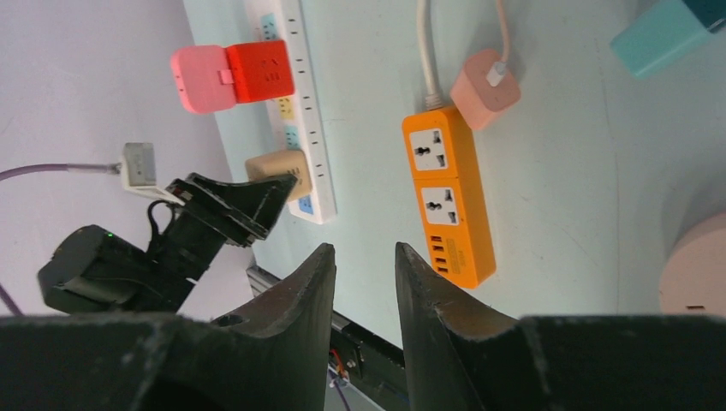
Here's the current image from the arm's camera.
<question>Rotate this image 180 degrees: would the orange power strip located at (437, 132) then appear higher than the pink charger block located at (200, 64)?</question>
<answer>yes</answer>
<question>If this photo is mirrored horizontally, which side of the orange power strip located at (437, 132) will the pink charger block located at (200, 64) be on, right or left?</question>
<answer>right</answer>
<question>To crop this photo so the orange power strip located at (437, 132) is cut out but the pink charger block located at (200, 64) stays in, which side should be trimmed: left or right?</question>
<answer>right</answer>
